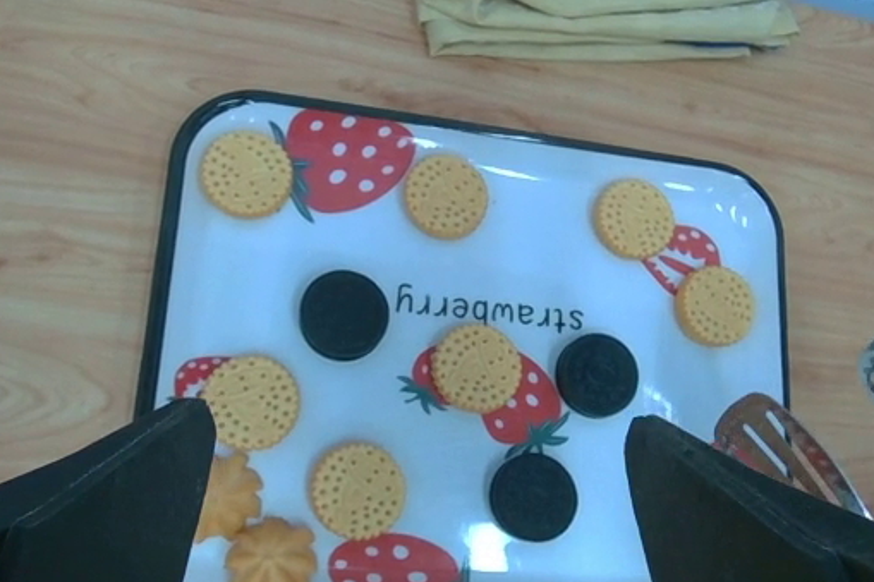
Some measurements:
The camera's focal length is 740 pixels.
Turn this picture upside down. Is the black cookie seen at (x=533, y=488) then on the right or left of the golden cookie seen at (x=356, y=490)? left
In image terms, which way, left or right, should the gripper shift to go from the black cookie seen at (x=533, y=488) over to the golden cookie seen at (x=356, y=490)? left
